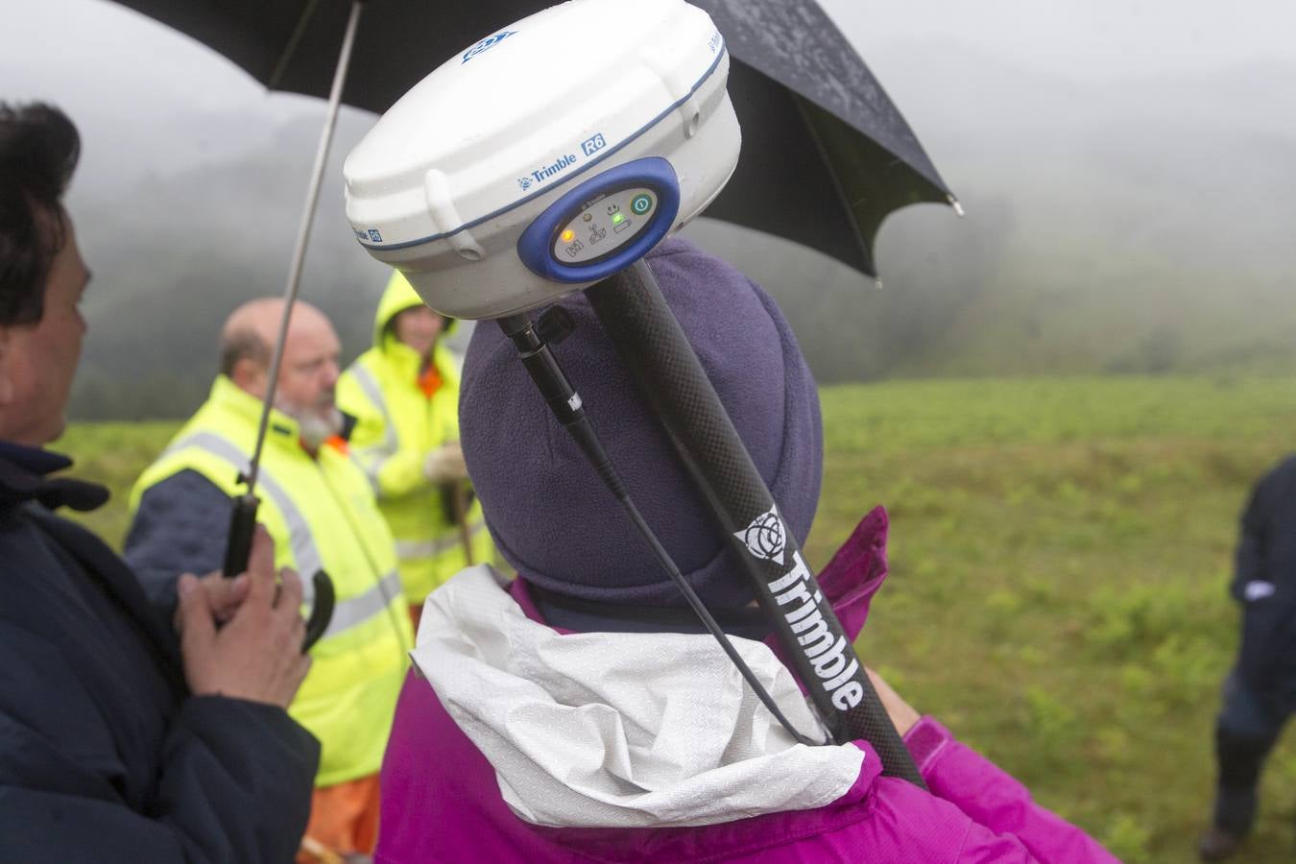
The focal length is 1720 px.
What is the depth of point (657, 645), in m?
0.99
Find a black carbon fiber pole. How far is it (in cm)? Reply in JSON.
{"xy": [745, 514], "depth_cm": 99.6}
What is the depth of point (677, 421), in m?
0.98
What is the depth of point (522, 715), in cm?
97.6
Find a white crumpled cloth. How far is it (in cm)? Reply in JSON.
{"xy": [621, 716], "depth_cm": 97.8}
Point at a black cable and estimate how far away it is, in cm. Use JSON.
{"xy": [608, 474], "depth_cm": 98.1}
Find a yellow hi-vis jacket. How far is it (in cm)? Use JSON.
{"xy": [314, 543], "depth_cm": 252.6}
